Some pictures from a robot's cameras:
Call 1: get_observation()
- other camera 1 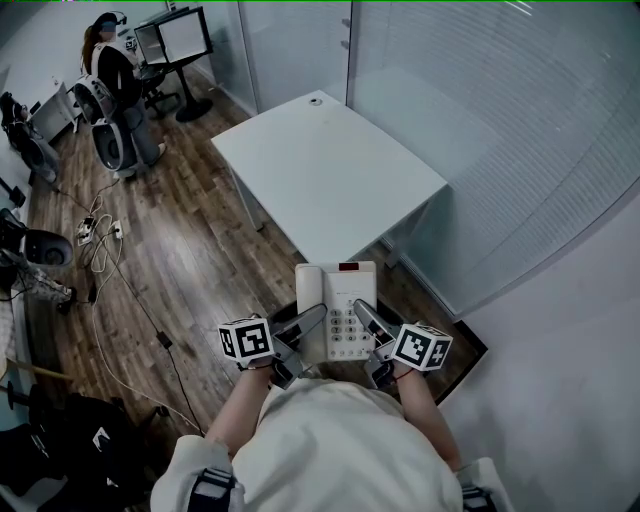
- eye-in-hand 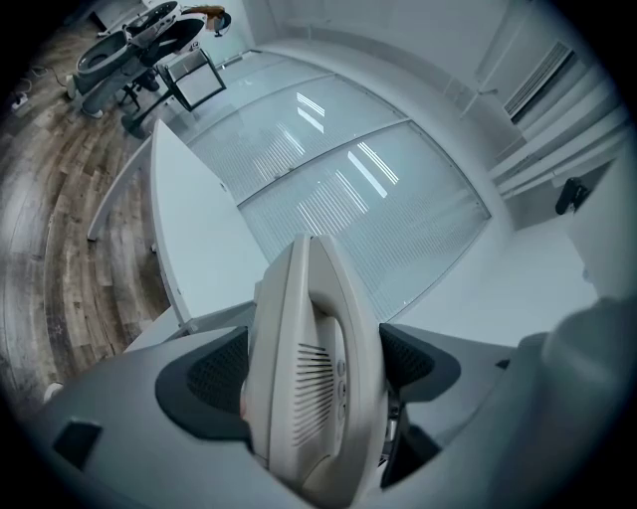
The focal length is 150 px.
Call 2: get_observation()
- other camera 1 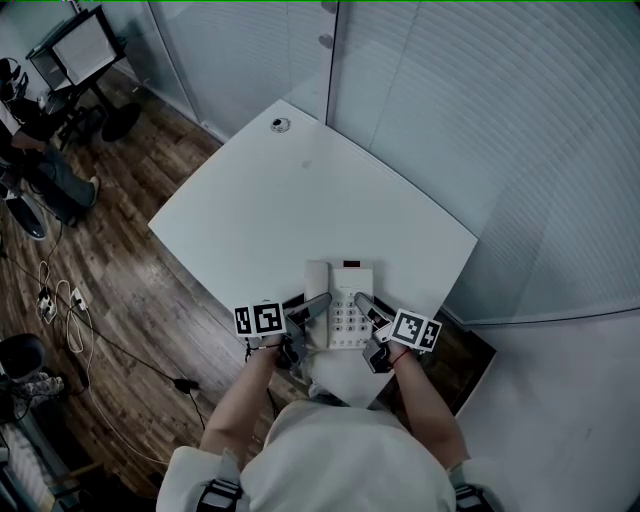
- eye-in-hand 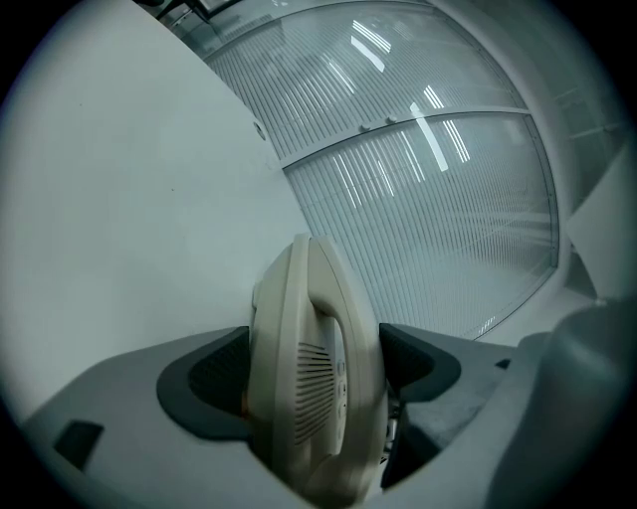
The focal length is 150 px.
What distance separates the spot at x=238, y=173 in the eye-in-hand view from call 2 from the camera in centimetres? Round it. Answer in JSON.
{"estimate_cm": 21}
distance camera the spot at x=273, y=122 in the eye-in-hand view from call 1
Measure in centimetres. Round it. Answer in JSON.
{"estimate_cm": 101}
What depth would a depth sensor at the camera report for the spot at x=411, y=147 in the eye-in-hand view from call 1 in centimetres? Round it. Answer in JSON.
{"estimate_cm": 95}
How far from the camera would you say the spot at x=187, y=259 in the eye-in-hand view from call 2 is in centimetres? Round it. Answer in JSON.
{"estimate_cm": 9}
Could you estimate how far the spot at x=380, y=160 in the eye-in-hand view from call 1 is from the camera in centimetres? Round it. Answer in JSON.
{"estimate_cm": 93}
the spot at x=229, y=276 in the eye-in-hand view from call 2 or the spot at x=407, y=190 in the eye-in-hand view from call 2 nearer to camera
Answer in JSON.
{"estimate": "spot at x=229, y=276 in the eye-in-hand view from call 2"}
